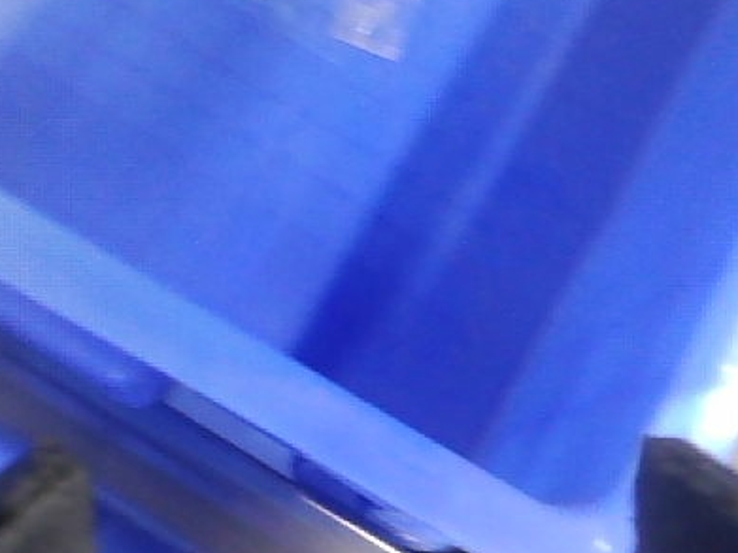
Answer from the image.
The range from the camera to pixel (163, 172) is 365 mm.
The vector from pixel (163, 172) to pixel (95, 282) has a length of 185 mm.
In this image, the depth of pixel (34, 233) is roughly 189 mm.
Relative to the camera, pixel (608, 270) is deeper than pixel (618, 327) by 57 mm.
The distance from the camera to pixel (567, 516) is 183 mm.
The distance from the camera to pixel (512, 378) is 357 mm.
